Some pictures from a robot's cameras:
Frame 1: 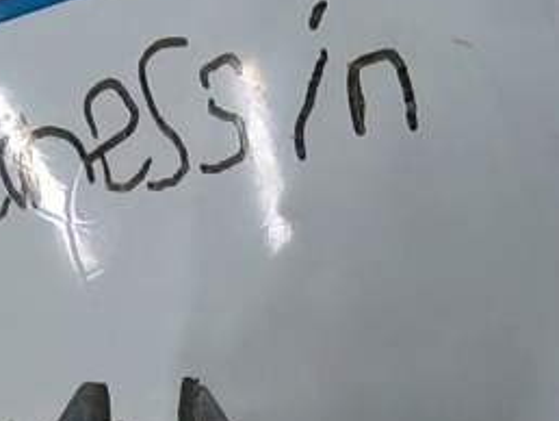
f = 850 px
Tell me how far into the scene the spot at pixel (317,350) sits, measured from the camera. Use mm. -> 215
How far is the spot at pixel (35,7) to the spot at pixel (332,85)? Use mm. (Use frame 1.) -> 77
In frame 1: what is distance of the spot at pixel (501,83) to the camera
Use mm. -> 190
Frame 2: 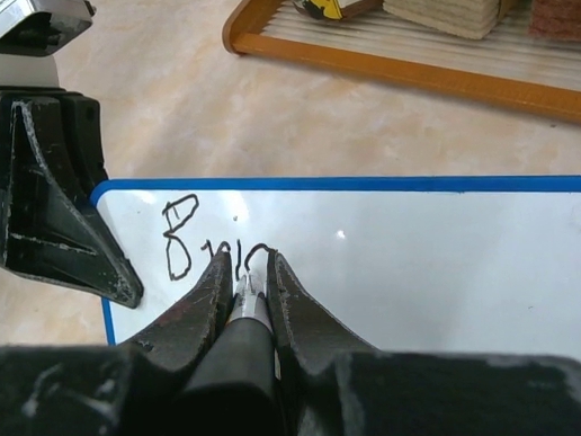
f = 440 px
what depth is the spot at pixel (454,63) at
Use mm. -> 375
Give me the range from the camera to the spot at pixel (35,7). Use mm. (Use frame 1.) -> 211
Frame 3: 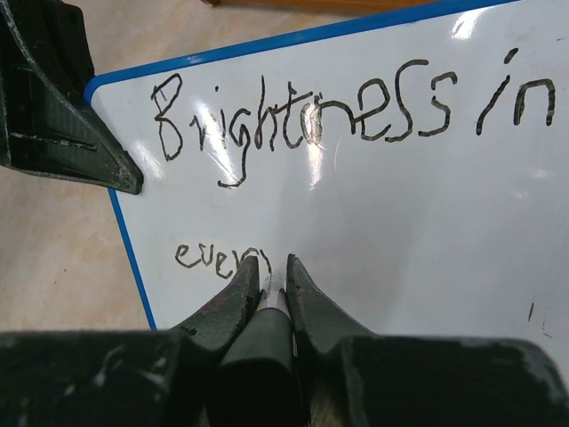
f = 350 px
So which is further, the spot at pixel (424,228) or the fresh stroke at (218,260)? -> fresh stroke at (218,260)
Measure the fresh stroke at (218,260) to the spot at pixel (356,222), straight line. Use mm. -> 93
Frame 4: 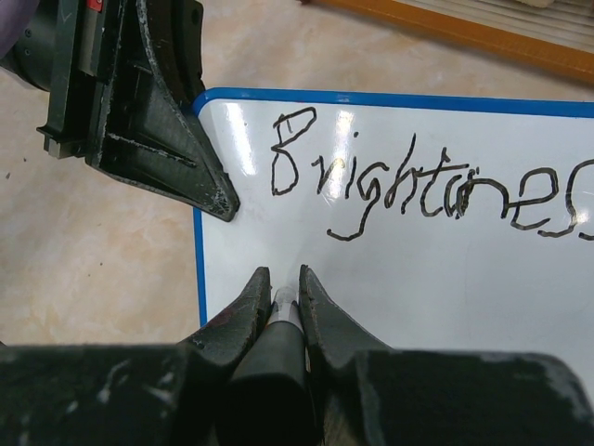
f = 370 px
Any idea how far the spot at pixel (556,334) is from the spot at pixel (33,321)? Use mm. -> 425
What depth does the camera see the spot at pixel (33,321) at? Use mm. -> 354
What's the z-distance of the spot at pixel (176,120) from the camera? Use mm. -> 193
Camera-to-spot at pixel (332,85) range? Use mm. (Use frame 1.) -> 199
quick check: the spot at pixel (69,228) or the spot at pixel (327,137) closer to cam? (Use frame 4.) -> spot at pixel (327,137)
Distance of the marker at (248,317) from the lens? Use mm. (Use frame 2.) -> 102
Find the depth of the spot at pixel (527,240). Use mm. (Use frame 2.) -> 166
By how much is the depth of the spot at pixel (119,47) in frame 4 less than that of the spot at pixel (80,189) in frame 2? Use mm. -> 66
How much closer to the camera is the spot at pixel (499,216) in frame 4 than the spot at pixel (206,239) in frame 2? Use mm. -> 58
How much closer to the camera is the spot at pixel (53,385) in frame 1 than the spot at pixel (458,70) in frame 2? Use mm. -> 122
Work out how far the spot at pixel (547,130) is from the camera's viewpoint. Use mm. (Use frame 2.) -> 331
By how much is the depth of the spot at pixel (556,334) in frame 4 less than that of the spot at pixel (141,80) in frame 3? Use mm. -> 32
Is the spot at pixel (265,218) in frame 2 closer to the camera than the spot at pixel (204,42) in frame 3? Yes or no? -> Yes.
